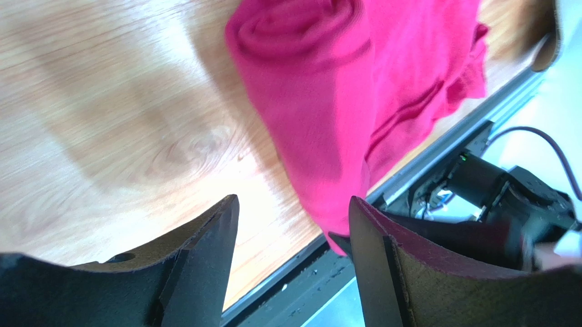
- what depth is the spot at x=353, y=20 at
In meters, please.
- 0.141 metres
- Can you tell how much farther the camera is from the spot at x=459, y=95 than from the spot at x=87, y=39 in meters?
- 0.195 metres
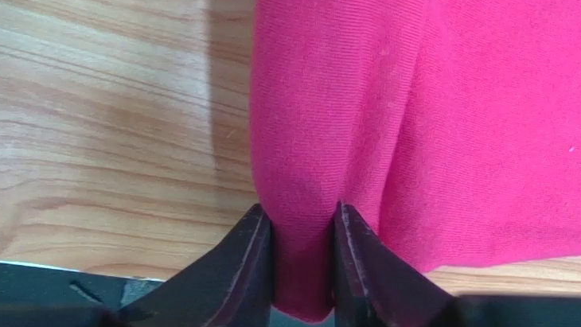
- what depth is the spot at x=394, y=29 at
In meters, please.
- 0.140 metres
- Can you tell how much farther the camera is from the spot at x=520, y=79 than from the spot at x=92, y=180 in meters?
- 0.035 metres
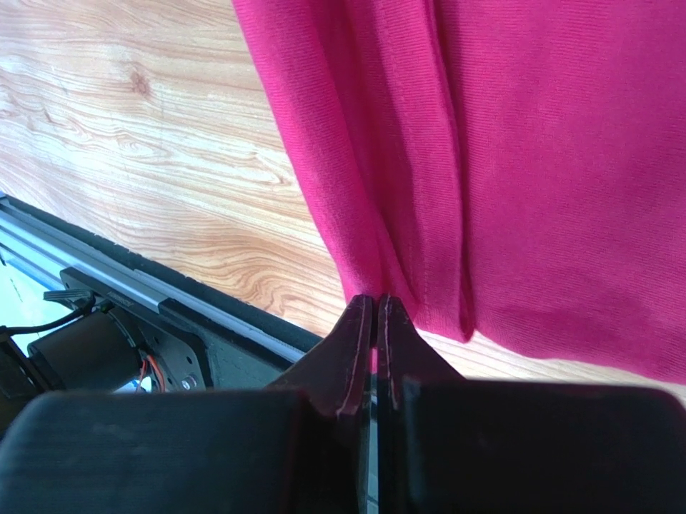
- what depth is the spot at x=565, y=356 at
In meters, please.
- 0.146 metres
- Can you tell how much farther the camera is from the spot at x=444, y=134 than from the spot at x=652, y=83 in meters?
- 0.038 metres
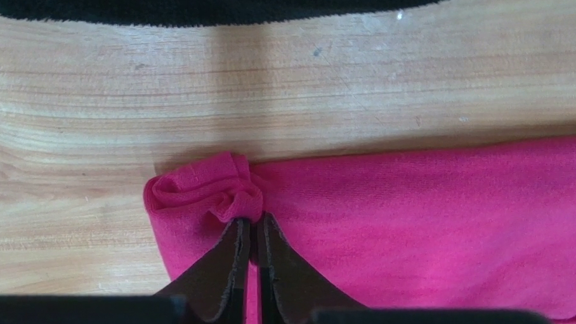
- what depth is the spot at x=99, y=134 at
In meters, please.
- 0.137 metres
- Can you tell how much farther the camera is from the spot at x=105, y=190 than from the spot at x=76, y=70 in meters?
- 0.029 metres
